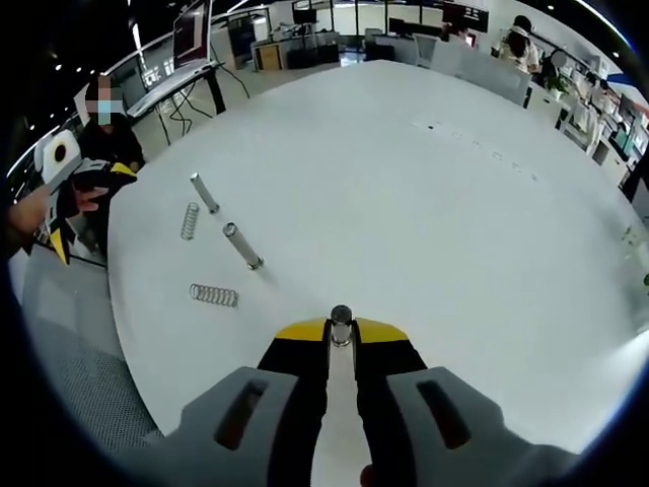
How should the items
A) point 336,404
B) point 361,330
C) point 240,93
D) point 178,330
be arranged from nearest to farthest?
point 361,330, point 336,404, point 178,330, point 240,93

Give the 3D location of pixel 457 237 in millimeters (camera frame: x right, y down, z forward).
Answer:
(137, 3, 209)

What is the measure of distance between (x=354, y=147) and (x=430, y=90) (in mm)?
534

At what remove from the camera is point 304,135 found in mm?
369

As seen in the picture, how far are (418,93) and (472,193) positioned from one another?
485 mm

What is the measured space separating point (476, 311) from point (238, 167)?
373mm

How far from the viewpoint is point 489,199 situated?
0.25 m

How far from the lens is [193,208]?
0.26 meters

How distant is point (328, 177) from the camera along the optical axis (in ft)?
0.93

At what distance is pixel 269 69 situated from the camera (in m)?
3.33

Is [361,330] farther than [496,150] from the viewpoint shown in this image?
No

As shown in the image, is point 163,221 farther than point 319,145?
No

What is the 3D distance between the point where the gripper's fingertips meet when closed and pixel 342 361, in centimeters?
3.9

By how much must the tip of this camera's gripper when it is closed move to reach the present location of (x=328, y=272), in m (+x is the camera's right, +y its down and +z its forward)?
(-0.009, -0.028, 0.069)

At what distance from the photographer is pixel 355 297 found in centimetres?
17.7

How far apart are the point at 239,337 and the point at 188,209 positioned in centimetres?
20.7

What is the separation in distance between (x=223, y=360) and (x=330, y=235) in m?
0.16

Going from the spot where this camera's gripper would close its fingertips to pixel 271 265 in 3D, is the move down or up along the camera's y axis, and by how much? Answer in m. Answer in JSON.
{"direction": "up", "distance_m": 0.033}

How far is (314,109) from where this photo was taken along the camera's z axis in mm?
452

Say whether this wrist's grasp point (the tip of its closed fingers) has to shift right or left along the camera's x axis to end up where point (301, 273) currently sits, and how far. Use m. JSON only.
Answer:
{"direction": "left", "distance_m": 0.034}

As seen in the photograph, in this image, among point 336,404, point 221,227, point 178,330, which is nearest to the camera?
point 336,404

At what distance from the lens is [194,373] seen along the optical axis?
0.432 ft

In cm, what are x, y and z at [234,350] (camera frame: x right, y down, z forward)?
(-8.4, 9.8, 14.9)

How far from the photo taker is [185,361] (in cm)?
13.8

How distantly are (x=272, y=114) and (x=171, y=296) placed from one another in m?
0.46

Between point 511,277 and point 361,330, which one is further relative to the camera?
point 511,277

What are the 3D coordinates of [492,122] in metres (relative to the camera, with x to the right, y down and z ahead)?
(0.495, -0.353, 0.464)
